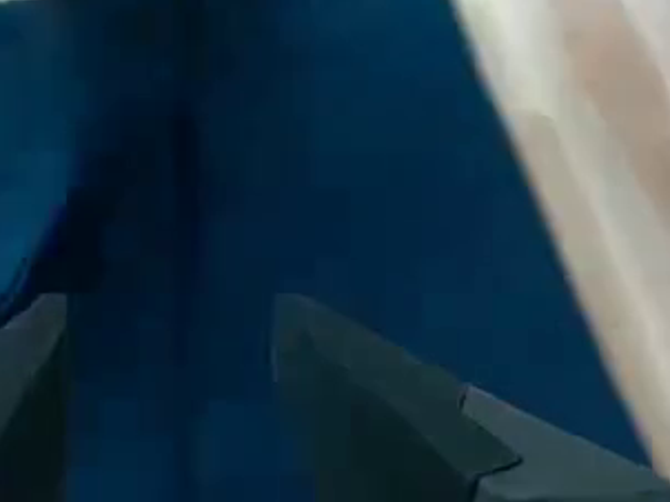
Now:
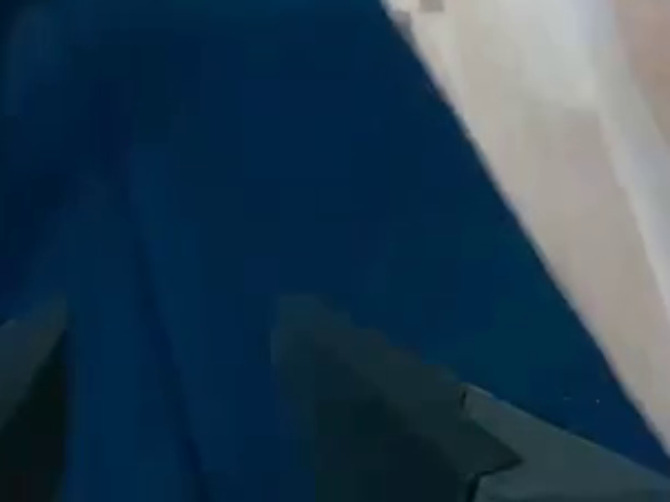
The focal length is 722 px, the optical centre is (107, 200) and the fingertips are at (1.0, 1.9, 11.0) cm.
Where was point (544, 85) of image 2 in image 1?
[499, 92]
